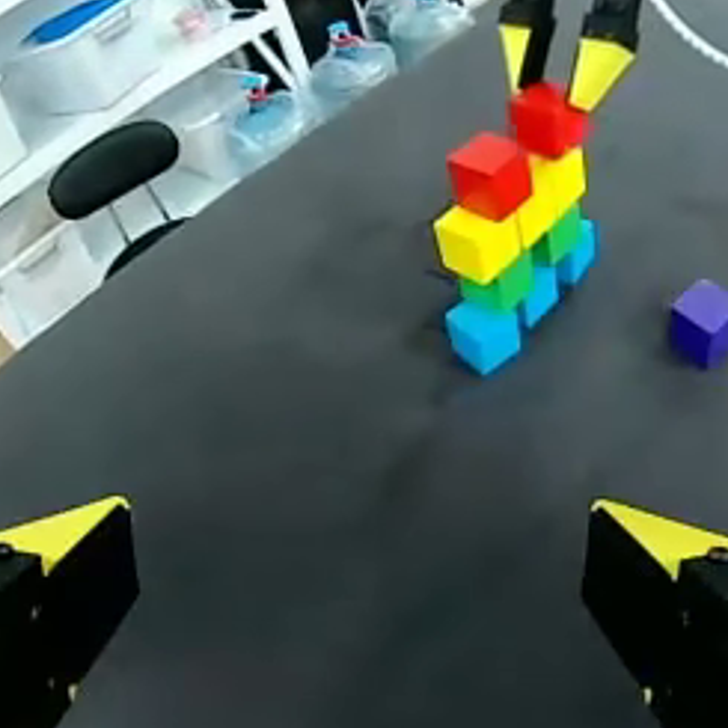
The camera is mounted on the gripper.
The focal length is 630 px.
Quick check: width of the red cube at (488, 164)?
1. 1.6 in 2. 0.8 in
Answer: 1
Need depth of the red cube at (488, 164) from the camera.
1. 20.0 in 2. 6.7 in 3. 11.6 in 4. 3.9 in
Answer: 3
